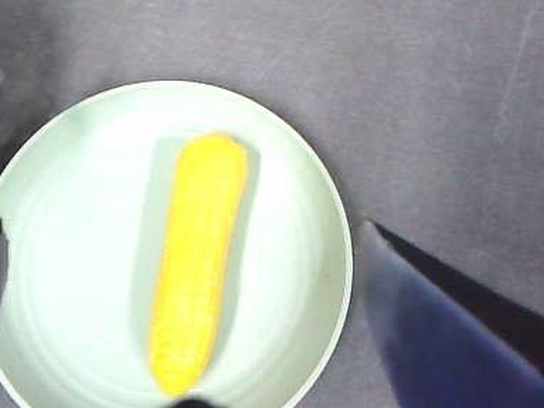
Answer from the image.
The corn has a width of 3.1 cm.
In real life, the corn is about 13.3 cm long.
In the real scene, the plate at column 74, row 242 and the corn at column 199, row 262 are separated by 8.3 cm, point to point.
